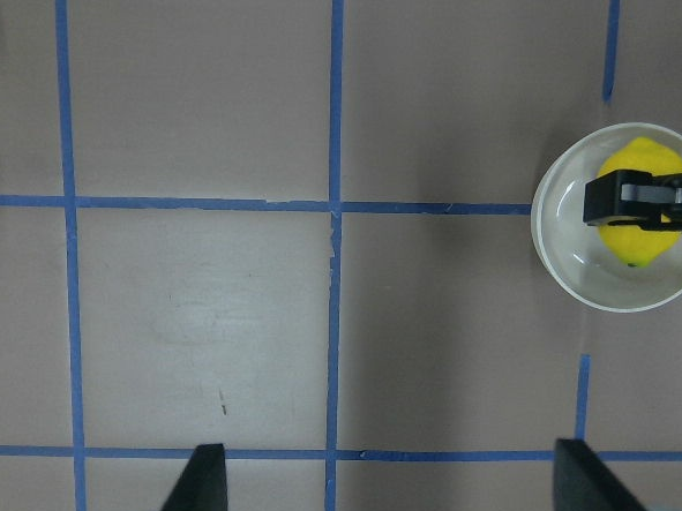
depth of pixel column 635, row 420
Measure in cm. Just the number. 51.4
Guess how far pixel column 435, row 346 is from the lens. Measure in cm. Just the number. 50.3
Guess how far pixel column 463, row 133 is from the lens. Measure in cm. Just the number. 48.1
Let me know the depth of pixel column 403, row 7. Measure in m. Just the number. 0.468
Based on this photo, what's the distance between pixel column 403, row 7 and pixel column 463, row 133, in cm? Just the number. 12.2
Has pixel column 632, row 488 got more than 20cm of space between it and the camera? yes
